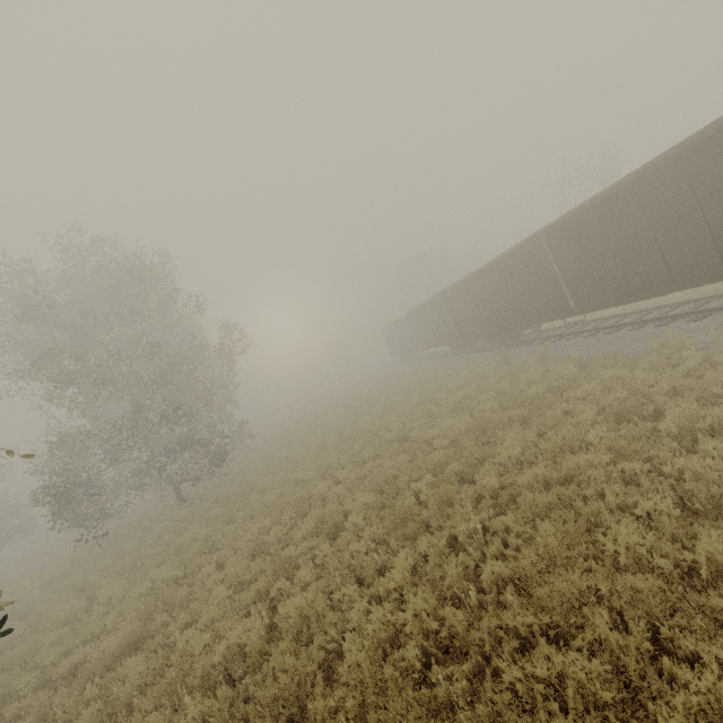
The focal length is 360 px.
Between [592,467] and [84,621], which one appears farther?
[84,621]

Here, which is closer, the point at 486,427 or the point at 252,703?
the point at 252,703

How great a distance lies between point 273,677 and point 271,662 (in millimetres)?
201

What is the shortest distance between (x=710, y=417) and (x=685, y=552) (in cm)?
362

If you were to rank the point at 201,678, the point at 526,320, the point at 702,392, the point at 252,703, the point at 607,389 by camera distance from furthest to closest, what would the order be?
the point at 526,320, the point at 607,389, the point at 702,392, the point at 201,678, the point at 252,703

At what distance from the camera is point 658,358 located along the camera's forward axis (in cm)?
1008

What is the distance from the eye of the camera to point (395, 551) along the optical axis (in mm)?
7488

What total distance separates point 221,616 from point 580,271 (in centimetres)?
1545

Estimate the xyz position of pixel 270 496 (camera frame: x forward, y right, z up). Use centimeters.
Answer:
(1438, -362, -537)

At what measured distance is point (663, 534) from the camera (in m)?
4.95

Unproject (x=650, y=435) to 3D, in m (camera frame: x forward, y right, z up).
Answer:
(7.23, 5.78, -1.48)

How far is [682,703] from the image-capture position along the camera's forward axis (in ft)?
10.3

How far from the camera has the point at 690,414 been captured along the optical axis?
6559 millimetres

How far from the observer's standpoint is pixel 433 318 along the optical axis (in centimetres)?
2742

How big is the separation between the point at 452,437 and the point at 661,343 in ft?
22.3

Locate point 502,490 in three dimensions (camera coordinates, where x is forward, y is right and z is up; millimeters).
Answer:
(7660, 2980, -2741)

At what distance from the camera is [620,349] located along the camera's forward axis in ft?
41.0

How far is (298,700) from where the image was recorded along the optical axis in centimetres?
491

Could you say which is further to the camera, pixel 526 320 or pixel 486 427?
pixel 526 320

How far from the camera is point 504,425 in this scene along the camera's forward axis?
11000 mm

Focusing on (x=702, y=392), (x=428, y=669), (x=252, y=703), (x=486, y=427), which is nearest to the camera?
(x=428, y=669)

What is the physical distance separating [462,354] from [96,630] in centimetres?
2427

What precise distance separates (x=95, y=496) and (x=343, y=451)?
12.8 metres
